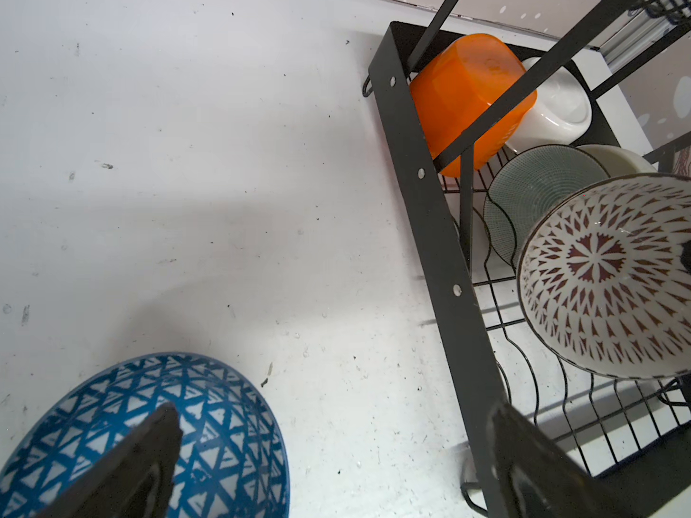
<question>Measuring sideways from the dish rack @ (646, 434), which edge of the frame, right or left, could a ruler reach in the shortest distance?
A. right
B. left</question>
<answer>A</answer>
<question>Suppose the blue-patterned bowl @ (228, 499) and a cup placed at the exact middle of the image trade positions. Which way does the cup travel, right or left?
A. right
B. left</question>
<answer>B</answer>
